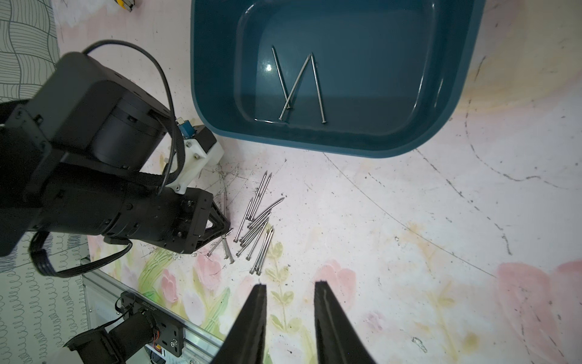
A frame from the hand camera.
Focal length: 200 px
To grasp the teal storage box located at x=214, y=63, the jaws have to slide left.
Looking down the gripper's axis, the fingertips are behind the teal storage box located at x=214, y=63 by 204mm.
To point right at the teal storage box located at x=214, y=63, the image-frame shift for the gripper is up.
